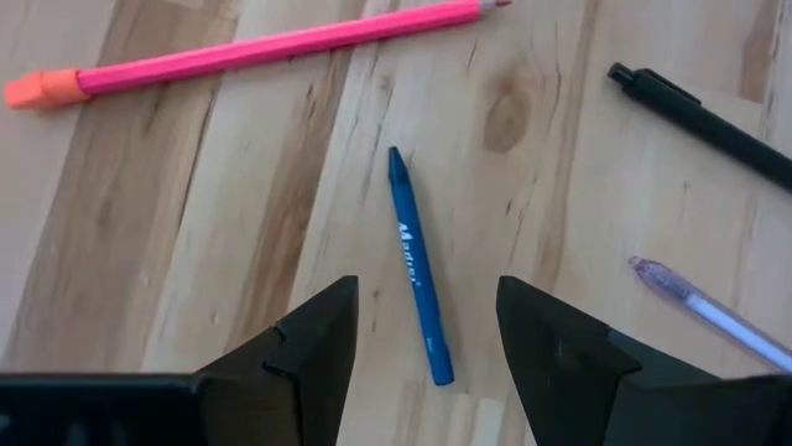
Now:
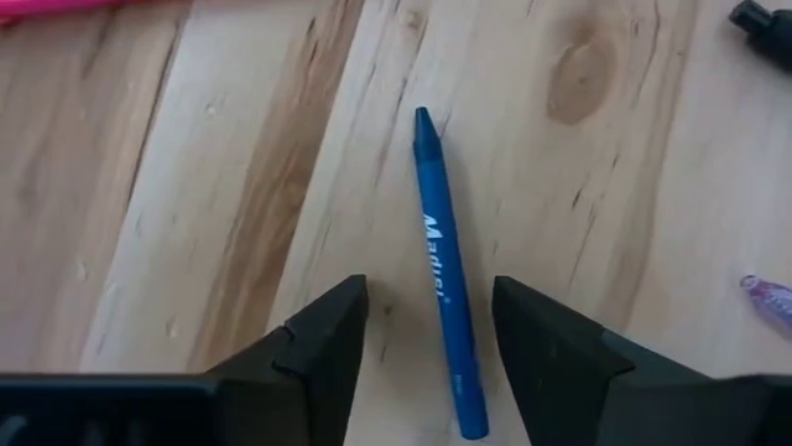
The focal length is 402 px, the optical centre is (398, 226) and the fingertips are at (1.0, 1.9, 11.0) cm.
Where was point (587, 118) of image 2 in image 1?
[513, 148]
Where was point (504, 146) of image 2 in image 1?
[454, 171]
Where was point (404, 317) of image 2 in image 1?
[388, 299]
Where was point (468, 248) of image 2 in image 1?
[432, 244]
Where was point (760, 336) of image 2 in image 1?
[645, 298]
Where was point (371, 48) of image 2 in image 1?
[354, 104]
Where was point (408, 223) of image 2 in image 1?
[388, 229]
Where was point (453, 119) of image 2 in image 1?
[416, 153]
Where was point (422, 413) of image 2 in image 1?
[403, 368]
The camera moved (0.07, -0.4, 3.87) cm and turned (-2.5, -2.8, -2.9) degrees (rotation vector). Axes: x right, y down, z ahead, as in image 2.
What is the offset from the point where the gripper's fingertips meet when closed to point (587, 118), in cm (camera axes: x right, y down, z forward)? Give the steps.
Match in image 1: (513, 148)
Lens distortion: small
Without the rotation = (513, 148) rotated by (2.5, 2.8, 2.9) degrees = (540, 135)
Parallax in x = 540 - 587 = -47 px
Pixels from centre = 540 - 398 = 142 px
Depth = (focal length * move right - pixels from centre * move ahead) / parallax = (402 * 0.07 - 142 * 3.87) / (-47) = (28.14 - 549.54) / (-47) = -521.4 / (-47) = 11.1 cm
Right of the camera = (x - centre x) * depth / focal length = (587 - 398) * 11.1 / 402 = 5.2 cm
Down from the camera = (y - centre y) * depth / focal length = (118 - 226) * 11.1 / 402 = -3.0 cm
From the fingertips = (right, down, depth) - fingertips = (5.2, -3.0, 11.1) - (1.0, 1.9, 11.0) = (4.2, -4.9, 0.1) cm
Between the fingers? no
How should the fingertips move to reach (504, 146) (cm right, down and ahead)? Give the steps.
Match in image 1: (454, 171)
Lens distortion: small
Without the rotation = (454, 171) rotated by (2.5, 2.8, 2.9) degrees = (478, 156)
Parallax in x = 478 - 504 = -26 px
Pixels from centre = 478 - 398 = 80 px
Depth = (focal length * move right - pixels from centre * move ahead) / parallax = (402 * 0.07 - 80 * 3.87) / (-26) = (28.14 - 309.6) / (-26) = -281.46 / (-26) = 10.8 cm
Right of the camera = (x - centre x) * depth / focal length = (504 - 398) * 10.8 / 402 = 2.8 cm
Down from the camera = (y - centre y) * depth / focal length = (146 - 226) * 10.8 / 402 = -2.1 cm
From the fingertips = (right, down, depth) - fingertips = (2.8, -2.1, 10.8) - (1.0, 1.9, 11.0) = (1.8, -4.0, -0.2) cm
Between the fingers? no
